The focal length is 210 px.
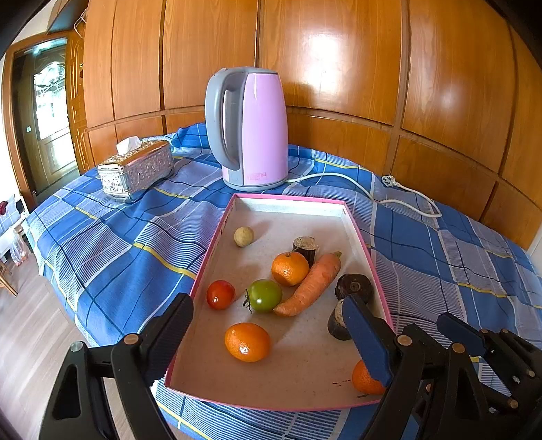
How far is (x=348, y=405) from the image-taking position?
0.11m

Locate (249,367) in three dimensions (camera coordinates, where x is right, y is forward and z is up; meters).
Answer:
(-0.018, 0.150, -0.126)

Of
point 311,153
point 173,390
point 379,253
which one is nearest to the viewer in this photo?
point 173,390

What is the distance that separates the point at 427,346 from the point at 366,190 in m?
0.47

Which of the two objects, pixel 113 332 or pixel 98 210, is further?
pixel 98 210

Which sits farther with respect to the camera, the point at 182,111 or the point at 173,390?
the point at 182,111

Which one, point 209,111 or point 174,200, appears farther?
point 174,200

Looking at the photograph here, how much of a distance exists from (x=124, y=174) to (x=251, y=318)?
38.3cm

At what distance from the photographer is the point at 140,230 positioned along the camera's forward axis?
0.996ft

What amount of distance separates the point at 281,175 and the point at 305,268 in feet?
0.83

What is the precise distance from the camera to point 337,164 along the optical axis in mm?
538

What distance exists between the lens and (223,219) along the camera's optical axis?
295 millimetres

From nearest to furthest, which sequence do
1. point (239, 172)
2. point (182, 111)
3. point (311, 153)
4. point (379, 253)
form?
1. point (379, 253)
2. point (239, 172)
3. point (311, 153)
4. point (182, 111)

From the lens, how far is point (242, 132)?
0.35 meters

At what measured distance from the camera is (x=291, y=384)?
0.14 metres

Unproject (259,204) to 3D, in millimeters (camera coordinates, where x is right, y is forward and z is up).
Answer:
(-19, 353, 26)

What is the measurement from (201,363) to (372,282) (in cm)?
19.4

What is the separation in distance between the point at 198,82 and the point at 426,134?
68.8cm

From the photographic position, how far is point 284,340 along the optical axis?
175 mm

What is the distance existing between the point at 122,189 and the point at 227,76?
0.32m

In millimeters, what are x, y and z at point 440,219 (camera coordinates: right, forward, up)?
(399, 382, 10)

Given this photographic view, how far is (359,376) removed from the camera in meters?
0.13

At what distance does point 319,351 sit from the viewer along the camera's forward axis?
0.17 m
